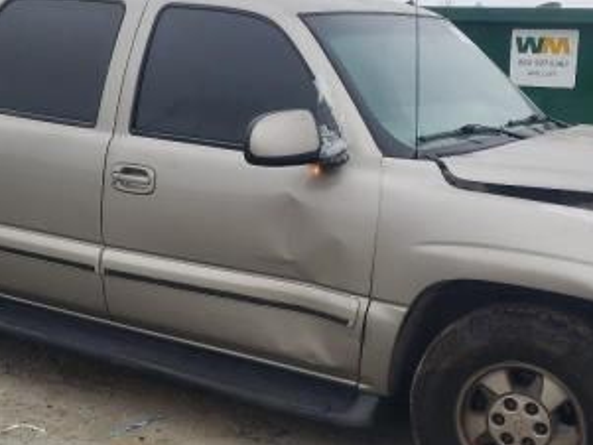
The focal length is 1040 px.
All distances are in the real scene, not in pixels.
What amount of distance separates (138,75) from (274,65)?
632mm

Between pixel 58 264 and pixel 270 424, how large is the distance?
3.81ft

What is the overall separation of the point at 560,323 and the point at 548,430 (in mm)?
373

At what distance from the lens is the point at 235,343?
4137mm

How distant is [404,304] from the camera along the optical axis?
12.2 ft

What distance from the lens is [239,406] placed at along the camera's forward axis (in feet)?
15.5

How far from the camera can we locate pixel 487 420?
11.9 feet

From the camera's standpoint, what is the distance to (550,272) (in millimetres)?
3396

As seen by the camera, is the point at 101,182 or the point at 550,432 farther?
the point at 101,182

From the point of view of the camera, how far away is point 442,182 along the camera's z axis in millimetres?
3680

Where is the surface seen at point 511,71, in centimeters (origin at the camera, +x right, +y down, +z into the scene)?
(165, -115, 806)

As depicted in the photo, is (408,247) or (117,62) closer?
(408,247)

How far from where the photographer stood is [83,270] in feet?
14.7

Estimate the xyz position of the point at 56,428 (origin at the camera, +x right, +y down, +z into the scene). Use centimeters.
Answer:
(-102, 88, 440)

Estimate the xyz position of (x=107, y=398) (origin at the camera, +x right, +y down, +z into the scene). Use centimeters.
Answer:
(-87, 81, 478)

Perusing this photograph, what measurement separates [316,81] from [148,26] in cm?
87

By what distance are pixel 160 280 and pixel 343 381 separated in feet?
2.88

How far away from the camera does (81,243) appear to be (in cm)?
448

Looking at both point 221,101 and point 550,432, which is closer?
point 550,432

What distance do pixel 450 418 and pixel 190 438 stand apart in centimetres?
122

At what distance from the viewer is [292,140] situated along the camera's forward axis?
3.66 meters
